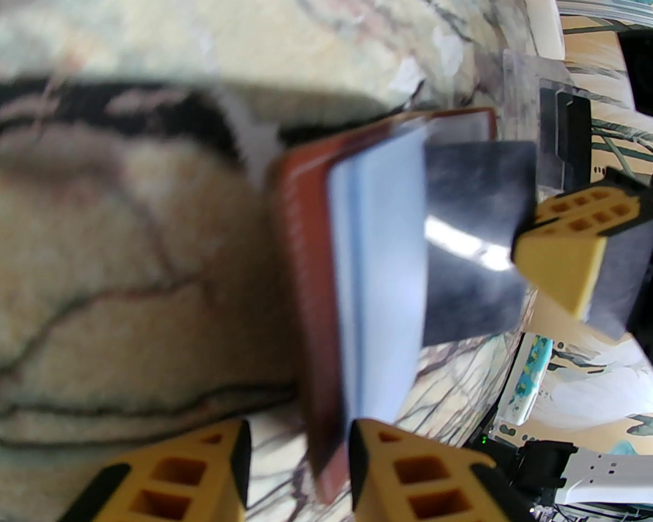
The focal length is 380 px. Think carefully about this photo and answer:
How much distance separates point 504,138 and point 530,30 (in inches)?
8.73

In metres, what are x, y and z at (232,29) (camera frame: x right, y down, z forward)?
(-0.020, -0.050, 0.067)

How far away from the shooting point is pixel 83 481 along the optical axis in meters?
0.059

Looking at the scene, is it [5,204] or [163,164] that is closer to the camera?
[5,204]

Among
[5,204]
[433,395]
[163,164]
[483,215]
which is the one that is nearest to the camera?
[5,204]

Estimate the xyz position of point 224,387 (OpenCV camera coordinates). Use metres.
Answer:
(-0.025, 0.032, 0.087)

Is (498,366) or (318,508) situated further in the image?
(498,366)

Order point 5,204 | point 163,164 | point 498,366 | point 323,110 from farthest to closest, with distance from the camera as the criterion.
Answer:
point 498,366 → point 323,110 → point 163,164 → point 5,204

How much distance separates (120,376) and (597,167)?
2.430 feet

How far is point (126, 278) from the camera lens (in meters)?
0.063

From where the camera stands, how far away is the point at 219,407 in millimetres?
88

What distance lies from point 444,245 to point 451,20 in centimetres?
11.3

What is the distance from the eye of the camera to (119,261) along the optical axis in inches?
2.42

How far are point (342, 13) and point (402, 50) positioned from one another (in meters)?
0.035

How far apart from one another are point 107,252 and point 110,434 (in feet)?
0.135

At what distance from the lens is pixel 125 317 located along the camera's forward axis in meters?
0.064

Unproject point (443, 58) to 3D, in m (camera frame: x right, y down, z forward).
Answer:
(0.054, -0.089, 0.141)

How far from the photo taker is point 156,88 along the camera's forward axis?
0.059m

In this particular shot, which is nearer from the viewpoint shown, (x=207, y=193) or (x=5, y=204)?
(x=5, y=204)

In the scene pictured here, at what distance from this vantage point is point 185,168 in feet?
0.223

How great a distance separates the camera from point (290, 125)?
0.282 ft

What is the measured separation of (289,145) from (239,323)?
4.5cm

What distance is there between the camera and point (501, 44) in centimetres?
21.2
